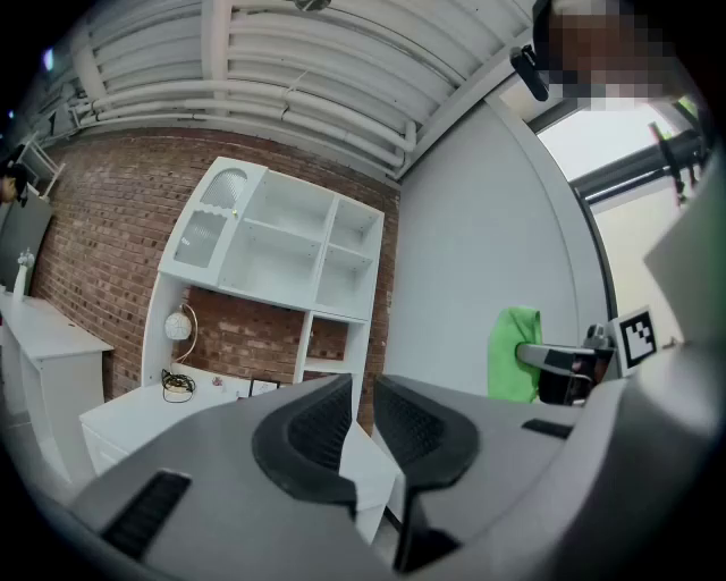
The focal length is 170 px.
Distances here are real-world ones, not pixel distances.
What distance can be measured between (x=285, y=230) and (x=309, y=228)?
12.45 inches

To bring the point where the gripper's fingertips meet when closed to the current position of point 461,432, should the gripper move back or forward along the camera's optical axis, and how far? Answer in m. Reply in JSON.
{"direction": "back", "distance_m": 0.066}

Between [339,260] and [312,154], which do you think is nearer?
[339,260]

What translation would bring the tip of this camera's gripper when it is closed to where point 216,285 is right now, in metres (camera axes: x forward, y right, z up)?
(0.458, -0.600, 0.072)

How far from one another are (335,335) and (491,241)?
3.371 ft

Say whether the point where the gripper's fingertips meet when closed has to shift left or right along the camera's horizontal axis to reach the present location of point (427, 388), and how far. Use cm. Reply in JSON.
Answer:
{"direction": "right", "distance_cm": 2.6}

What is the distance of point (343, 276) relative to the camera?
3.566 feet

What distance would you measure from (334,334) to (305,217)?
30.71 inches

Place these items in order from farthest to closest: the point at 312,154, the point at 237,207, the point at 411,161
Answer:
1. the point at 411,161
2. the point at 312,154
3. the point at 237,207

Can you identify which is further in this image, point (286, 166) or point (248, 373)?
point (286, 166)

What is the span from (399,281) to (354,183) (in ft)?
3.137

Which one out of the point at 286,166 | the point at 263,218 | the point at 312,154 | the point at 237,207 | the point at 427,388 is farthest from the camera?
the point at 312,154

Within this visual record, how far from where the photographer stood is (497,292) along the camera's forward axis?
641 mm

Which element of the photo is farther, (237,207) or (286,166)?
(286,166)

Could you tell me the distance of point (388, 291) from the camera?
1303mm

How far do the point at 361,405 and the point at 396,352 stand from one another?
44.5 centimetres

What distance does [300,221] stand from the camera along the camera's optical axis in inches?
40.08

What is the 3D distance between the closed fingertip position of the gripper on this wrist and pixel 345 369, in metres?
0.763

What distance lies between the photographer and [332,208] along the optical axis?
34.27 inches

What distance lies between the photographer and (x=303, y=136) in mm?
1065

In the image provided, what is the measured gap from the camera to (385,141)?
1.191m

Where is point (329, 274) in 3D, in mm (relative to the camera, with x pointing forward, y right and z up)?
(1051, -208, 99)

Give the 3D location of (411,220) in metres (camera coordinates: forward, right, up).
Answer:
(1.324, 0.395, 0.569)

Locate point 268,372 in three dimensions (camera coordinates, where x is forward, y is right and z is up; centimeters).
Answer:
(86.1, -54.6, -47.9)

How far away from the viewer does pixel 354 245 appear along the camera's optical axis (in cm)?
115.7

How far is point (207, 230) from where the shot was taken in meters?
0.577

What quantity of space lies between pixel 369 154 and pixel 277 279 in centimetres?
125.3
